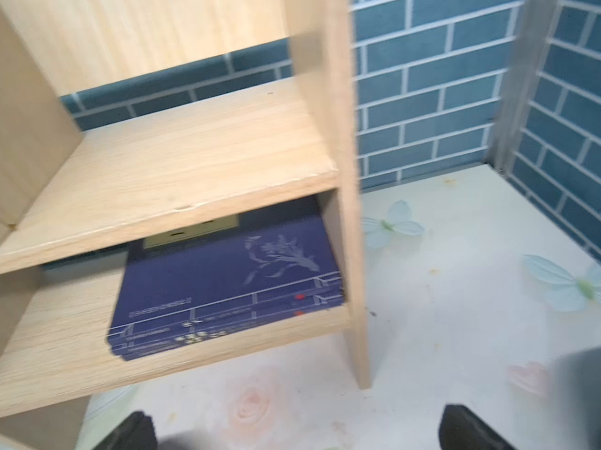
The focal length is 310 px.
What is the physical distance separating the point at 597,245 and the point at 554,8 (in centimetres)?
31.1

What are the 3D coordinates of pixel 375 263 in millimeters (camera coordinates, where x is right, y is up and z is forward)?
(108, -53, 459)

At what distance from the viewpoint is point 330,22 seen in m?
0.13

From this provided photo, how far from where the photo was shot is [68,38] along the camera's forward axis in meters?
0.22

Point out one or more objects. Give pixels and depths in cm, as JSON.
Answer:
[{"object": "dark blue book", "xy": [225, 287], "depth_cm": 25.3}]

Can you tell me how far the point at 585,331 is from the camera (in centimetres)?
34.5

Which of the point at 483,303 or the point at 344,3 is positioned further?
the point at 483,303

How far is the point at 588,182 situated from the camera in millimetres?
467

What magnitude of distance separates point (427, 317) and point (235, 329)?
0.804 feet

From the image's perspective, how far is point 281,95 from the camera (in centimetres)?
24.8

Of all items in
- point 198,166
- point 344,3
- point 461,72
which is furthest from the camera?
point 461,72

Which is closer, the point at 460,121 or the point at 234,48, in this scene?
the point at 234,48

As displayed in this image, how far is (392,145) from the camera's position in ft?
1.80

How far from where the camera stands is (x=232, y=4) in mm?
233

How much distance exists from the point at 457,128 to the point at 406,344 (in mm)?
356

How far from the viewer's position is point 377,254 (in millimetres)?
471

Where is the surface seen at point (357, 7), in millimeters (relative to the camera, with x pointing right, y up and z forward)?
(74, 267, 431)

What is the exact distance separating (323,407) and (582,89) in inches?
20.53
